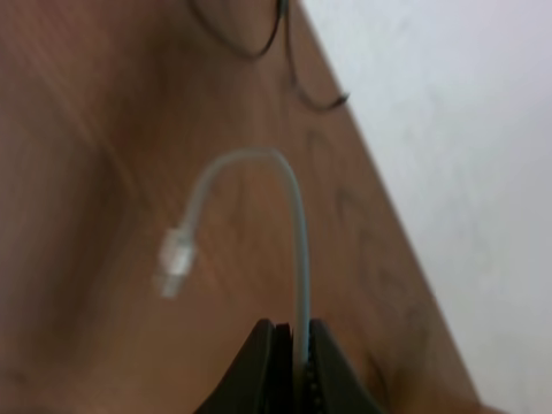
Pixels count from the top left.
**what depth is pixel column 142, row 342 at
Give it in mm.**
Maybe 410 millimetres.

**Ranking pixel column 140, row 148 and pixel column 265, row 106 by distance from the camera, which comes out farther?**
Pixel column 265, row 106 is further.

**What is the distance between the camera and pixel column 510, row 327? Give it in mm.**
The camera is 734 millimetres from pixel column 510, row 327.

**At what distance from the camera does pixel column 336, row 323 appear? Give it in mm.**
Close to 615 millimetres.

